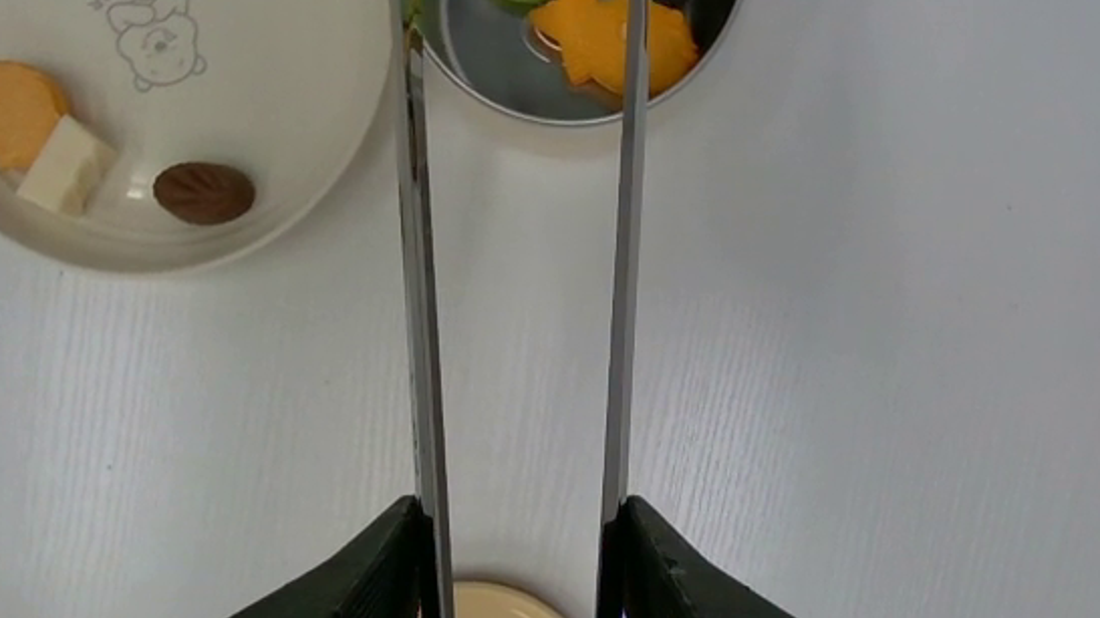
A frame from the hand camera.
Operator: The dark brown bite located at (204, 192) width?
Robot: 23 millimetres
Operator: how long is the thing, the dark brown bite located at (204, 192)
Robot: 37 millimetres
